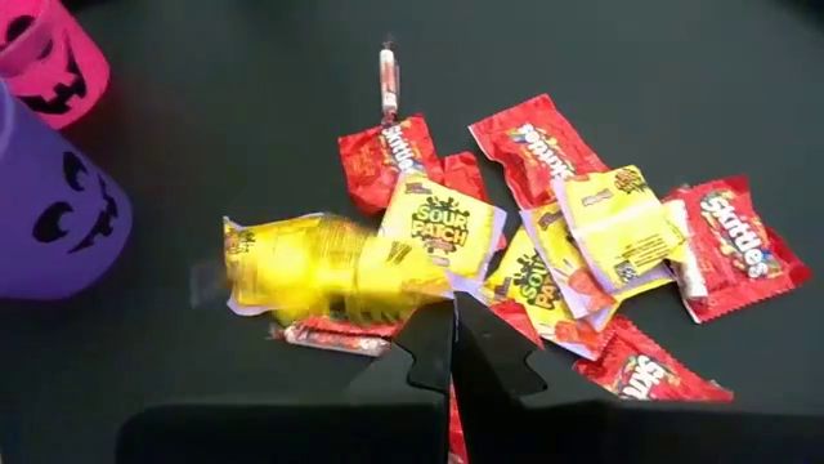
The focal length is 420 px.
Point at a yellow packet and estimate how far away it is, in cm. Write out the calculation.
Position in the image: (625, 232)
Endpoints: (594, 172), (647, 271)
Size in pixels = √((647 − 594)² + (271 − 172)²) = 112 px
True size ≈ 7.4 cm
Distance = focal length × true size / size in pixels = 420 × 7.4 / 112 = 27.8 cm
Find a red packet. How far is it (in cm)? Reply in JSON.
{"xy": [528, 139], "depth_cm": 31.2}
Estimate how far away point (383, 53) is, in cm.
36.4
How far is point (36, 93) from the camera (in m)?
0.349
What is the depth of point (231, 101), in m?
0.377
